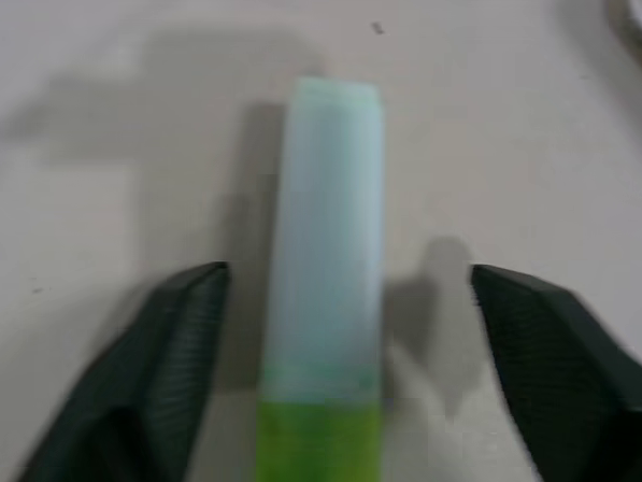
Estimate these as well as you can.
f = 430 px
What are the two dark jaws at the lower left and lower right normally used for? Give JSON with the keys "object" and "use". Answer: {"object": "gripper fingers", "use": "closing around objects to grasp, hold and move them"}
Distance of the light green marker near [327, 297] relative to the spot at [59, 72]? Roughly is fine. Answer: 10 centimetres
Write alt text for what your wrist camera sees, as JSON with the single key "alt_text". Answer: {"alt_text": "Blurry close-up of a pale, marker-like stick with a lime green section, lying on a light surface between two open dark gripper fingers."}
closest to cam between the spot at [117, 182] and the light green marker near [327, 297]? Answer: the light green marker near [327, 297]
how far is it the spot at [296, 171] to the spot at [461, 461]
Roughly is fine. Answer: 8 centimetres
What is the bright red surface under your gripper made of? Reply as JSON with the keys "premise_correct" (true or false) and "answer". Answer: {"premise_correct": false, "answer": "The surface isn't bright red; it is a pale grey or off-white. Its material can't be told for sure from this blurry view."}
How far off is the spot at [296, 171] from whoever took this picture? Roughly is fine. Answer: 10 centimetres
